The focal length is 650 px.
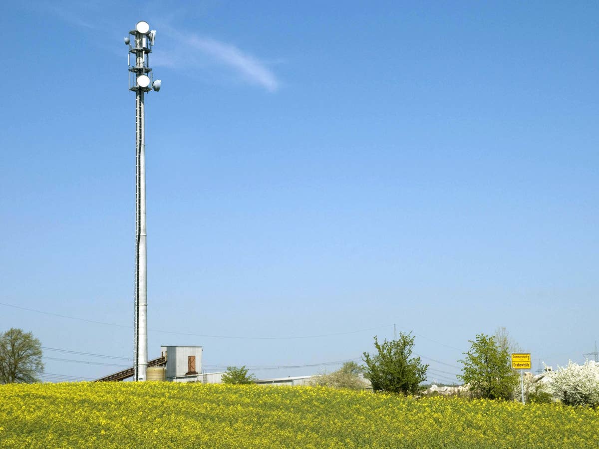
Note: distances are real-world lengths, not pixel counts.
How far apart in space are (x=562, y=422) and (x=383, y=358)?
16175 mm

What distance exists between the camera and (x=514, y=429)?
19578 mm

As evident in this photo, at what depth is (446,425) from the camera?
785 inches

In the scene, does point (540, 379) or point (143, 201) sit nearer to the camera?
point (143, 201)

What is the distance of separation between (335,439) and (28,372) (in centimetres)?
5335

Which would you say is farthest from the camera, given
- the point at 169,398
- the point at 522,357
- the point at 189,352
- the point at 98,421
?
the point at 189,352

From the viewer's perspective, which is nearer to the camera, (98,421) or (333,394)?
(98,421)

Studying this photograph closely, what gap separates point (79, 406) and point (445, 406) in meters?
13.2

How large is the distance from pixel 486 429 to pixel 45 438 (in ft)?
40.6

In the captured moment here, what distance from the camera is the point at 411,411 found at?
76.7 ft

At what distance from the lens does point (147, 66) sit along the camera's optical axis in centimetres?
4025

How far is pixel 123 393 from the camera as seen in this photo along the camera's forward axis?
2550 centimetres

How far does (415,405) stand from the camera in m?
24.9

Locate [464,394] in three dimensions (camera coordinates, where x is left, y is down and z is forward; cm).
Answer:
(-1097, 1133, 4306)

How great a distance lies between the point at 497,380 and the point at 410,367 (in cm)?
501

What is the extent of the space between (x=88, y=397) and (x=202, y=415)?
214 inches

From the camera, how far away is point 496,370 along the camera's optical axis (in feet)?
120

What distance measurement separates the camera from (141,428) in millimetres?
17453

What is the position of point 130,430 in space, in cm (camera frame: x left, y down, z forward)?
(451, 550, 1725)

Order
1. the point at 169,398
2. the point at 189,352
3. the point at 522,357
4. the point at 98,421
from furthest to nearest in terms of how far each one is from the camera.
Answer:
the point at 189,352 > the point at 522,357 > the point at 169,398 > the point at 98,421

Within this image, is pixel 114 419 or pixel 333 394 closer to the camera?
pixel 114 419

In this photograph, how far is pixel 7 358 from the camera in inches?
2416

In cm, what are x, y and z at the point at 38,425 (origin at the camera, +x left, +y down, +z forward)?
(711, 548, 1762)
